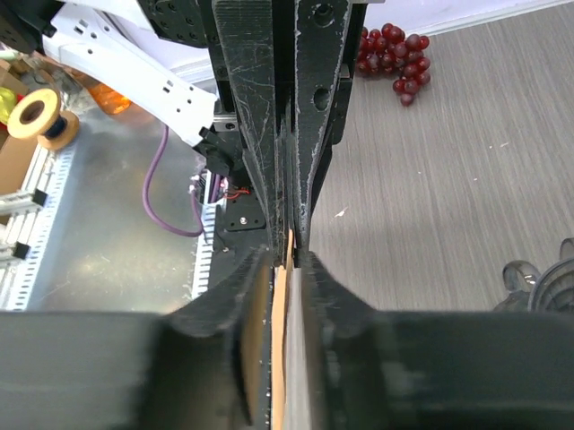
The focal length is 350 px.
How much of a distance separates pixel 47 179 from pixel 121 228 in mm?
271

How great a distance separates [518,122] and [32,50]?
611mm

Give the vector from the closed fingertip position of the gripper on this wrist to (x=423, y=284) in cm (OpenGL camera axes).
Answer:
(17.3, -7.0, -29.1)

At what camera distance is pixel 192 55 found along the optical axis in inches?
28.72

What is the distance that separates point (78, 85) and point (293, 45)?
2.927 feet

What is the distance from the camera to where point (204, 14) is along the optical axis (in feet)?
0.475

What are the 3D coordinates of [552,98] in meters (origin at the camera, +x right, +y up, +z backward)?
(0.373, 0.165, -0.490)

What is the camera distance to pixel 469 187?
0.474 metres

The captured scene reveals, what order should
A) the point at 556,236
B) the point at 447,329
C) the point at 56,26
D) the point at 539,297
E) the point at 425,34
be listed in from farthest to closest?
the point at 425,34
the point at 556,236
the point at 56,26
the point at 539,297
the point at 447,329

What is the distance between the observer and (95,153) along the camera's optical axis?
73.9 cm

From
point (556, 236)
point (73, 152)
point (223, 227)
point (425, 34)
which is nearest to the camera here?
point (556, 236)

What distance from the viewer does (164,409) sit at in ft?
0.117

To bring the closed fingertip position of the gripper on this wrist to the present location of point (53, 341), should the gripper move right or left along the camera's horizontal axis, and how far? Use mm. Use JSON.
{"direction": "left", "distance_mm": 19}

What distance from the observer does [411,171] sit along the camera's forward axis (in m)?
0.509

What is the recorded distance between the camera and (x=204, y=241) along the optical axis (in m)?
0.565

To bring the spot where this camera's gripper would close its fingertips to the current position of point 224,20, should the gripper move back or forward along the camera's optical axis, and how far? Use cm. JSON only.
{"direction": "back", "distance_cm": 1.8}

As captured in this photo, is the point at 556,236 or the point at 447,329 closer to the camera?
the point at 447,329

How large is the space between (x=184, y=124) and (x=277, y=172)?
32.1 centimetres

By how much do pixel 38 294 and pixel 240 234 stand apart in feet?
1.309

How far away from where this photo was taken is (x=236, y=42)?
13.7 centimetres

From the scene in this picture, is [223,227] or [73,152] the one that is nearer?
[223,227]

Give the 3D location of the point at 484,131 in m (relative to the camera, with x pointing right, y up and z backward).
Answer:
(0.282, 0.120, -0.501)

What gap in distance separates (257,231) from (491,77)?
43.0 centimetres

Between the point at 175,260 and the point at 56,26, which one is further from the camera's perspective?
the point at 175,260

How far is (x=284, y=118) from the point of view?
156 mm

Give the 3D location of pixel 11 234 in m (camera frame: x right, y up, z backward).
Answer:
(-0.568, -0.040, -0.712)

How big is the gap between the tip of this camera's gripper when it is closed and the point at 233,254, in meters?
0.398
